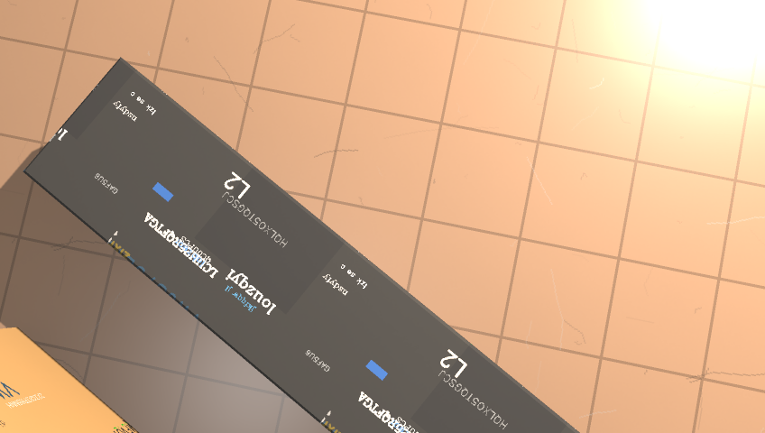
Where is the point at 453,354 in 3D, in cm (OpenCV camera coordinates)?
(2.0, 3.9, 21.7)

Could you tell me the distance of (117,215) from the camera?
0.223 meters

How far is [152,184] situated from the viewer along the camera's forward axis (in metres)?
0.224

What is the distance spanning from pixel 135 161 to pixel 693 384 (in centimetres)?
18.8

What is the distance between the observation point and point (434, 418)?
0.706ft

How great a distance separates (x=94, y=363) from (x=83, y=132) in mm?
80

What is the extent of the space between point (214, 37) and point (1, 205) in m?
0.092

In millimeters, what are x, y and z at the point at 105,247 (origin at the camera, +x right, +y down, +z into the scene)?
(-93, 10, 259)

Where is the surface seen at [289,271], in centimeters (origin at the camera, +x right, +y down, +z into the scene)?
(-2.7, 1.6, 22.0)

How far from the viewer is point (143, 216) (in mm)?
223

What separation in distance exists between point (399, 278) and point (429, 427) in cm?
5.6

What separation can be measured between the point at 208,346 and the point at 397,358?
73mm

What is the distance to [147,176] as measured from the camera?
0.735ft

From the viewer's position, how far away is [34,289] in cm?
25.9

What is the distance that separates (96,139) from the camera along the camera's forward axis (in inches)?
8.88

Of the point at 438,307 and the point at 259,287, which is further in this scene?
the point at 438,307

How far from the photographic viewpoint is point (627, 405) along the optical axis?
249mm

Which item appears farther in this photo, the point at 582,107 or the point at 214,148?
the point at 582,107

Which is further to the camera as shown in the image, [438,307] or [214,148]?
[438,307]

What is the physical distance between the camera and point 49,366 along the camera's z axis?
0.247m
